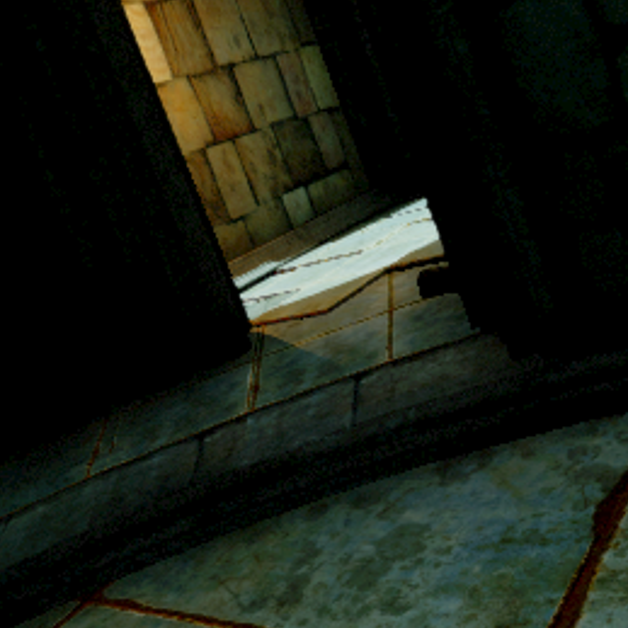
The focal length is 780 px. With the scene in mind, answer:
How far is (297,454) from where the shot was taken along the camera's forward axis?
2818 mm

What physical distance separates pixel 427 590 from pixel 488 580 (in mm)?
160

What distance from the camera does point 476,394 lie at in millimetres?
2710

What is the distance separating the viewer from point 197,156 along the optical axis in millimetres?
7388

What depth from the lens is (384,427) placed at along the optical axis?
275cm

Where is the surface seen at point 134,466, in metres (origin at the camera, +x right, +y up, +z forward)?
(-0.80, -0.67, 3.61)

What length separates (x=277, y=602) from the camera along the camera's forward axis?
87.8 inches

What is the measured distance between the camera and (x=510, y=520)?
215cm

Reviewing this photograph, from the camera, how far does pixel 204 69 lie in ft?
24.9

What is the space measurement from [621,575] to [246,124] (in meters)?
6.79

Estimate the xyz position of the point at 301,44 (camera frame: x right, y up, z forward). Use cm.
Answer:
(-12, 311, 871)

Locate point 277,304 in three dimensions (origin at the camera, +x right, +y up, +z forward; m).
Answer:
(-0.26, 0.10, 6.02)

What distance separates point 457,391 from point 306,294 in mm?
2901

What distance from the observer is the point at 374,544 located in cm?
231

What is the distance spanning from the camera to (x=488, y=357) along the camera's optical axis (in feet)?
10.5
